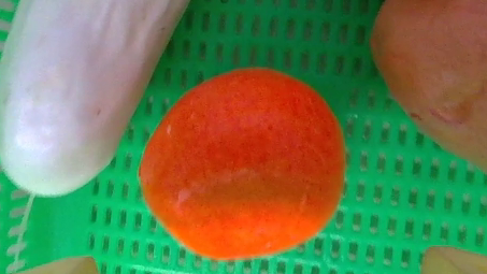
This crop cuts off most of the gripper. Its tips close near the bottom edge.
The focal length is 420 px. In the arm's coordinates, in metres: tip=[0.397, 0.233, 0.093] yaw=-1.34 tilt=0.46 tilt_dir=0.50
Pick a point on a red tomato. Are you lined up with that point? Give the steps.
Red tomato: pixel (242, 169)
Spot straight below the gripper: (270, 238)
Error right in the image ≈ -0.005 m
Error up in the image ≈ 0.021 m
Image right, in the arm's axes = (cos(yaw), sin(yaw)) = (cos(-1.34), sin(-1.34)) = (0.229, -0.973)
Image up, in the arm's axes = (-sin(yaw), cos(yaw)) = (0.973, 0.229)
Move = error right × image right + error up × image up = -0.005 × (0.229, -0.973) + 0.021 × (0.973, 0.229) = (0.019, 0.010) m
Goal = tip + move = (0.397, 0.233) + (0.019, 0.010) = (0.416, 0.243) m
Length of the move = √(0.019² + 0.010²) = 0.021 m
Lined up (within 0.02 m)? 0.021 ≥ 0.02, so no
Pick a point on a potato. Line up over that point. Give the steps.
Potato: pixel (481, 40)
Spot straight below the gripper: (270, 238)
Error right in the image ≈ 0.057 m
Error up in the image ≈ 0.052 m
Image right, in the arm's axes = (cos(yaw), sin(yaw)) = (cos(-1.34), sin(-1.34)) = (0.229, -0.973)
Image up, in the arm's axes = (-sin(yaw), cos(yaw)) = (0.973, 0.229)
Move = error right × image right + error up × image up = 0.057 × (0.229, -0.973) + 0.052 × (0.973, 0.229) = (0.064, -0.044) m
Goal = tip + move = (0.397, 0.233) + (0.064, -0.044) = (0.461, 0.189) m
Length of the move = √(0.064² + (-0.044)²) = 0.078 m
Lined up before moving (within 0.02 m)? 0.078 ≥ 0.02, so no
